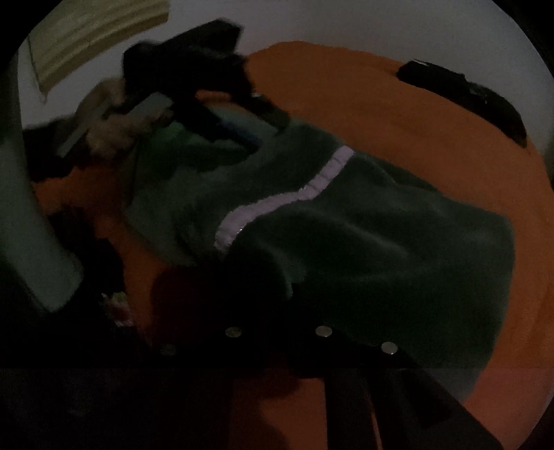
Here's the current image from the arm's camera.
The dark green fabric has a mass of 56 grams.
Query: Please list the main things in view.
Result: Dark green fabric, an orange-brown surface, dark mechanical devices, a hand, a black object
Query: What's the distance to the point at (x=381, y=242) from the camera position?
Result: 13.9 cm
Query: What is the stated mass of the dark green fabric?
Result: 56 grams
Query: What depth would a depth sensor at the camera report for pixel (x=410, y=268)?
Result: 13.0 cm
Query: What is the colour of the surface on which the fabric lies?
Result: The surface is orange-brown.
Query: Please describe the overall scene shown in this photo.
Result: Dark green fabric with a pale pinkish strip across it lies on an orange-brown surface. Dark mechanical parts occupy the lower foreground, and another dark device with a hand beside it appears at the upper left. A small black object rests near the far edge of the surface at the upper right.
